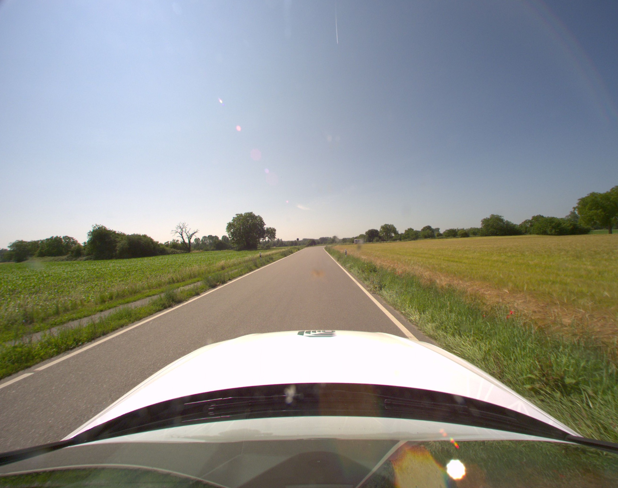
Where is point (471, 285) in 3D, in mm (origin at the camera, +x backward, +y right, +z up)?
(-6495, 4457, -1196)

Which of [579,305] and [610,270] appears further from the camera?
[610,270]

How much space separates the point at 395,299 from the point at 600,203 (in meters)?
114

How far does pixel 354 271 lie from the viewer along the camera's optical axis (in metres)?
11.5

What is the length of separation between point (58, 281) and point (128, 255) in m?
54.2

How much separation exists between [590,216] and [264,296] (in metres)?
115

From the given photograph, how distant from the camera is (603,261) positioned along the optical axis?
37.0 ft

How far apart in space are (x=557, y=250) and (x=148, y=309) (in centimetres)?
2567

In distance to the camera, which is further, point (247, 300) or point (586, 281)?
point (586, 281)

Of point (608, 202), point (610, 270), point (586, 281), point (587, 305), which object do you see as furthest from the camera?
point (608, 202)

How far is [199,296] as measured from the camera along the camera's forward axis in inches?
296

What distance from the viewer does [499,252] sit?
18.1 m

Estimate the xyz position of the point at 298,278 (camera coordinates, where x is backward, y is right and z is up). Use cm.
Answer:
(-1051, -70, -160)

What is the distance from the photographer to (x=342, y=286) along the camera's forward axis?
323 inches

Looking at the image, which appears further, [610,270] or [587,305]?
[610,270]

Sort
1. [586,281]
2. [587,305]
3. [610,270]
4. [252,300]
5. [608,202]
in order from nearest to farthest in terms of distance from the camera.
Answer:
[587,305] < [252,300] < [586,281] < [610,270] < [608,202]

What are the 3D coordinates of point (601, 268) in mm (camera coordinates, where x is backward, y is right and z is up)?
(-9319, 11608, -1042)

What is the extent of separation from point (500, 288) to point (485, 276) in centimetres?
238

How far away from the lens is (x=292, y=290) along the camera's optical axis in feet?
25.1

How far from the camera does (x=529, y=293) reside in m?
5.55

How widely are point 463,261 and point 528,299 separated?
1186 cm

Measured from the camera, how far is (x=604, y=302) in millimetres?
4796

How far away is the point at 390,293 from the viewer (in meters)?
6.27
